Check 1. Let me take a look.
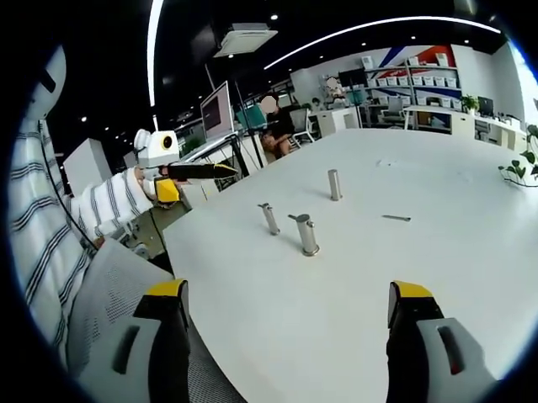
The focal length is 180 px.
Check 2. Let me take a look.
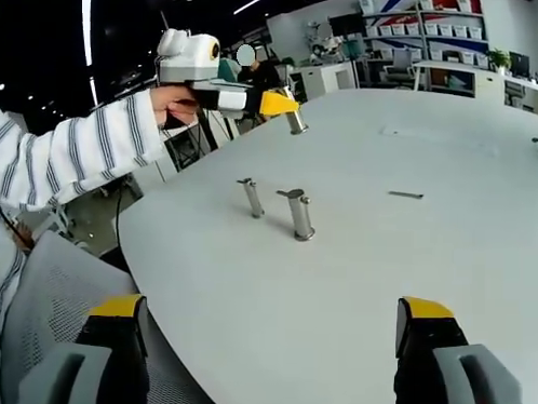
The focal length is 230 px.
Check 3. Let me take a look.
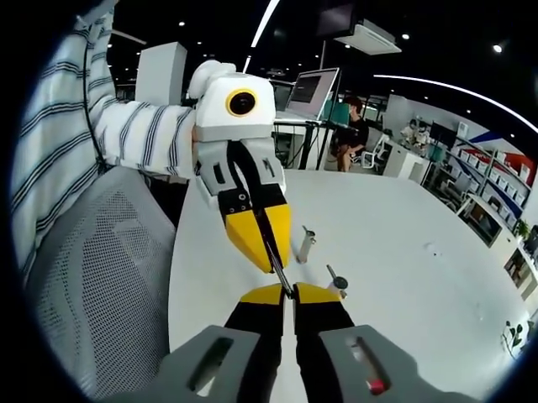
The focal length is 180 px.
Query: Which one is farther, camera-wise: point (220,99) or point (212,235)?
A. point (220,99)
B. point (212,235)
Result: B
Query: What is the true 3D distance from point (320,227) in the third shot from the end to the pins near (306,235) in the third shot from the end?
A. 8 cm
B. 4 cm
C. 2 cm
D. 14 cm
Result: A
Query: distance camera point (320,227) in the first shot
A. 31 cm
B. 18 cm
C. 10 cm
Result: A
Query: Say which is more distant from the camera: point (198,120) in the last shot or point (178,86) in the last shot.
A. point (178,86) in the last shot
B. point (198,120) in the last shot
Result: A
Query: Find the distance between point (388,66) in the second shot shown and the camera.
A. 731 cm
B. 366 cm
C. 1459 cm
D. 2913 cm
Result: B
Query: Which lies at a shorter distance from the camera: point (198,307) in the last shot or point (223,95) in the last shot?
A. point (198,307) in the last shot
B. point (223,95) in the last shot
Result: B
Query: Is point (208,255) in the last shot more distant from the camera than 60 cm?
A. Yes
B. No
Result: B
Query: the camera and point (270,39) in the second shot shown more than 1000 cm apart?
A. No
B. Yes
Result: A
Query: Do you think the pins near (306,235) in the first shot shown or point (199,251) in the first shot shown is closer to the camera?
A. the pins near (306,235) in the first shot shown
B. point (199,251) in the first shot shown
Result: A
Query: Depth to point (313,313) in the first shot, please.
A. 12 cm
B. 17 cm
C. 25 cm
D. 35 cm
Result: B
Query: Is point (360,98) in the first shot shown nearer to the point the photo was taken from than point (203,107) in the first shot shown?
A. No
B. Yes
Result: A
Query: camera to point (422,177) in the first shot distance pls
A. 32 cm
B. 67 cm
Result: A
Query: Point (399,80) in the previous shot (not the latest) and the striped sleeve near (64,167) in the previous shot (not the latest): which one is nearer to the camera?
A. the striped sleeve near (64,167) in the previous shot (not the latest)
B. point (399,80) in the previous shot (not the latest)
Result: A
